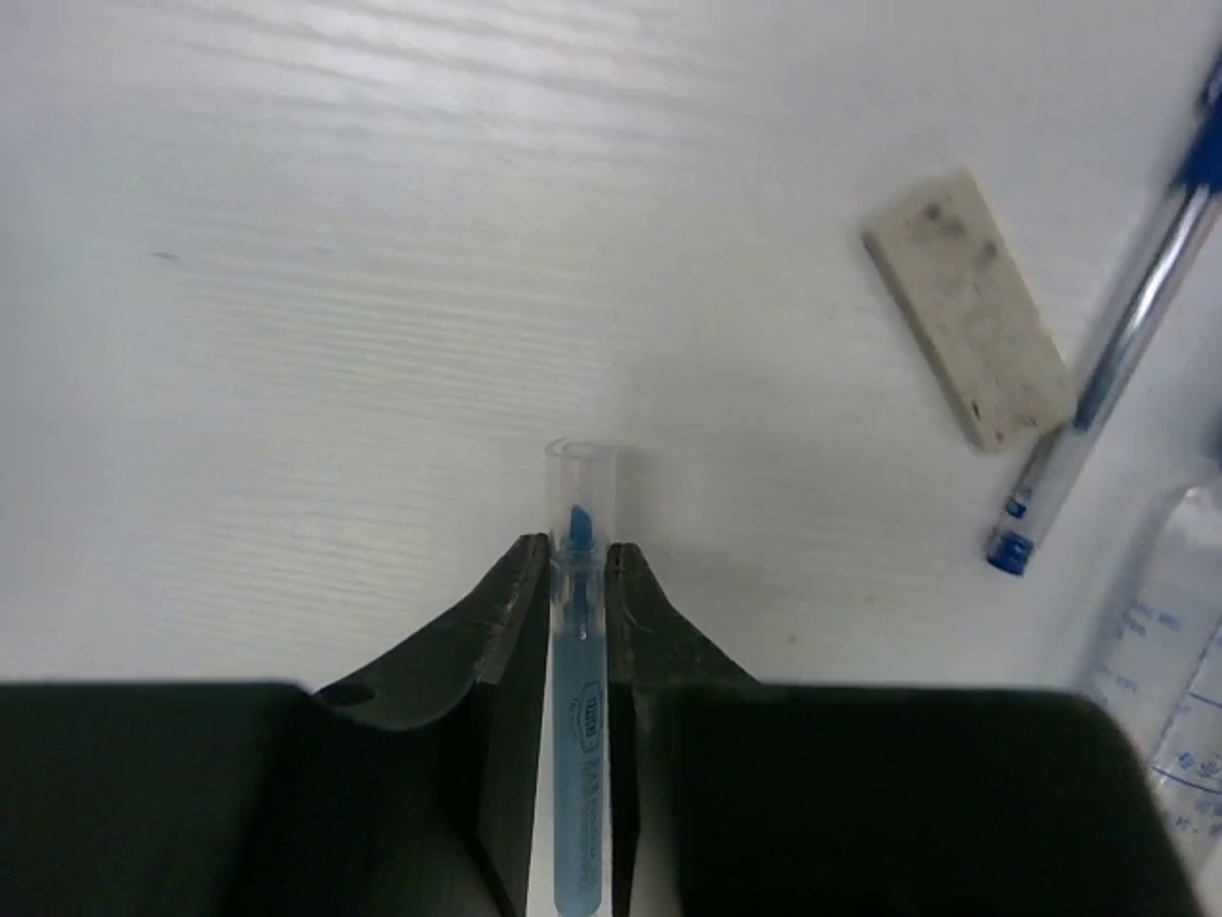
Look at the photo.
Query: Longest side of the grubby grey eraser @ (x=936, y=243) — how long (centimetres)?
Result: 5.3 cm
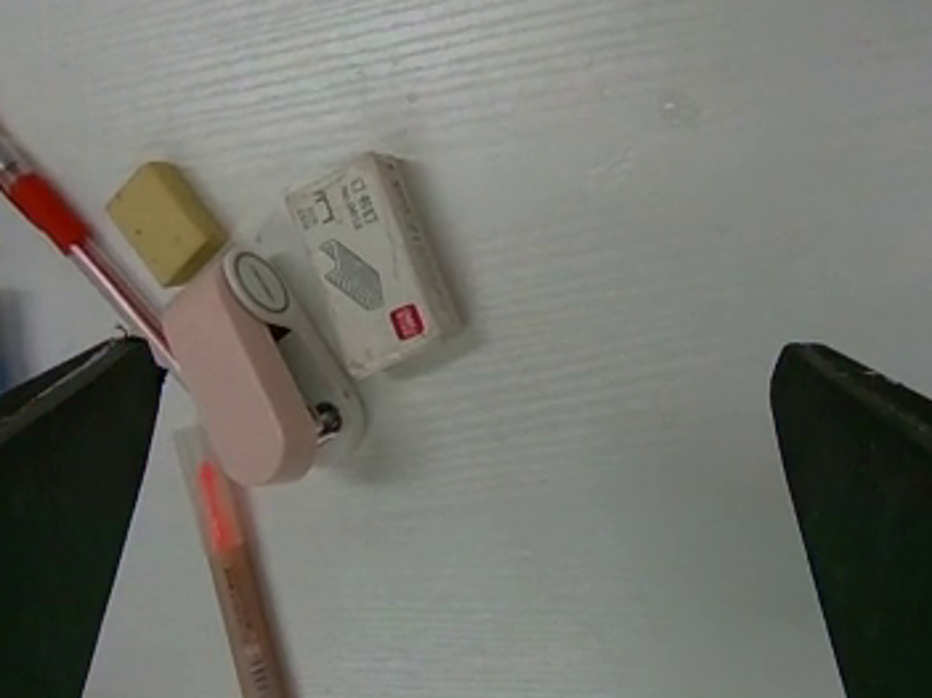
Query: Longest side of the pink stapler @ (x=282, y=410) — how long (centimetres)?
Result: 6.0 cm
